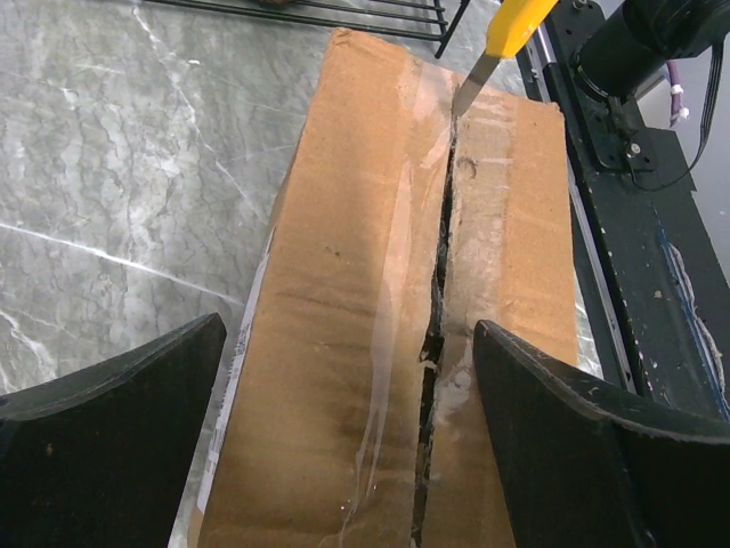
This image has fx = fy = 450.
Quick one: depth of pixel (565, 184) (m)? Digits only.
0.184
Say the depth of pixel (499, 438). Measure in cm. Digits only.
12.1
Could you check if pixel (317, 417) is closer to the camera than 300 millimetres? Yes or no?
Yes
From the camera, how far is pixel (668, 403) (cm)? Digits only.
32.9
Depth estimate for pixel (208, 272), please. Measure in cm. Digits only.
27.0
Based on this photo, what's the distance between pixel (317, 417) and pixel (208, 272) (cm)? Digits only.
17.2
